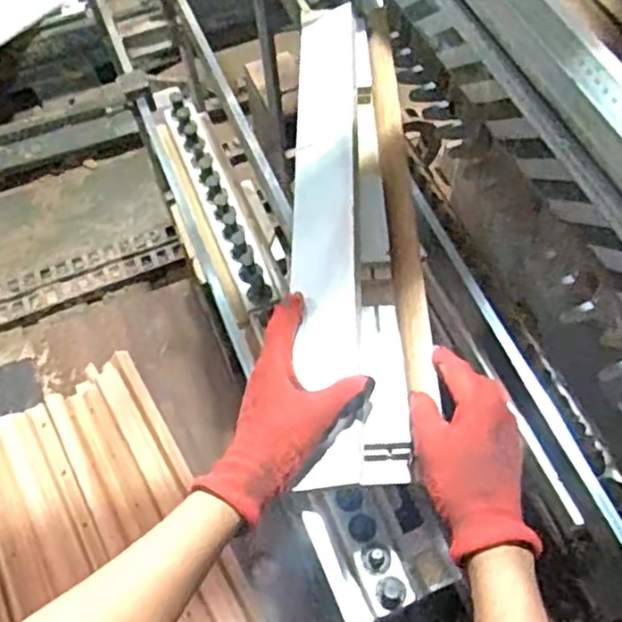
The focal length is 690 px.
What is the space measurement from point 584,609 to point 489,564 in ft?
1.953

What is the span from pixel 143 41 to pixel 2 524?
0.764 meters

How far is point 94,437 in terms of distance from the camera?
1169 millimetres

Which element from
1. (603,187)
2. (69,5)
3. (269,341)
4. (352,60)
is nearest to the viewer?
(603,187)

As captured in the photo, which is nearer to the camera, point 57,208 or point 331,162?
point 331,162

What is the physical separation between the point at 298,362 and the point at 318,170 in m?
0.205

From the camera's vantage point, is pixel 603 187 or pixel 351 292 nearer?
pixel 603 187

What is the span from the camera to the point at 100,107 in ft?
6.058

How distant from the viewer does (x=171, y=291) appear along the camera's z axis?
139.0 cm

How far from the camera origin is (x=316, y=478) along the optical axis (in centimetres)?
52.9

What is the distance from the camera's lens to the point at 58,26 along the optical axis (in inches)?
70.32

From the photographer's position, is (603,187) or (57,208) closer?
(603,187)

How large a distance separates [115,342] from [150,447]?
0.811 feet

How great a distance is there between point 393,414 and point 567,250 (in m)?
0.236

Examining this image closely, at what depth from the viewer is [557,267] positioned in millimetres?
655

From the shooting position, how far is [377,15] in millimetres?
830

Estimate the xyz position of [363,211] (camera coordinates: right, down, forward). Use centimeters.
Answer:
(5.1, -9.6, 66.1)

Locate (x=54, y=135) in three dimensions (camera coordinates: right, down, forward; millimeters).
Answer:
(-692, -475, 1863)

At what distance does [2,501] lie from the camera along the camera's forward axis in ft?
3.554

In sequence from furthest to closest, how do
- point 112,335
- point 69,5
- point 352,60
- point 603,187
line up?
point 69,5 → point 112,335 → point 352,60 → point 603,187

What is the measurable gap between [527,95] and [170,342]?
0.912 metres

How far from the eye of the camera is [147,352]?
1307 millimetres

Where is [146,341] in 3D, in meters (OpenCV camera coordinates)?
(-0.314, 0.058, 1.315)
